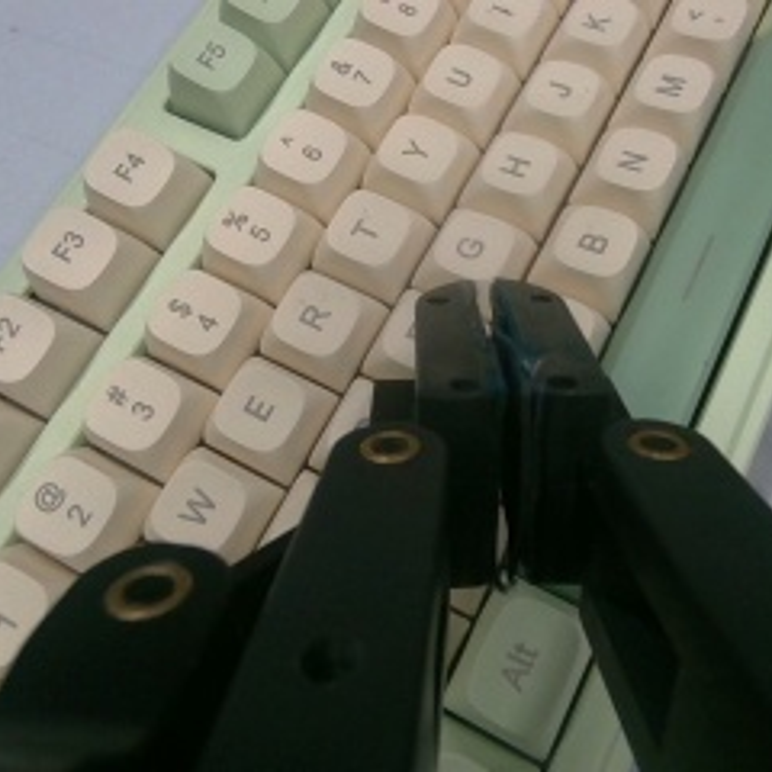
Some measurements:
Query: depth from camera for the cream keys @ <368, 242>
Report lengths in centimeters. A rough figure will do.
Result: 13 cm.
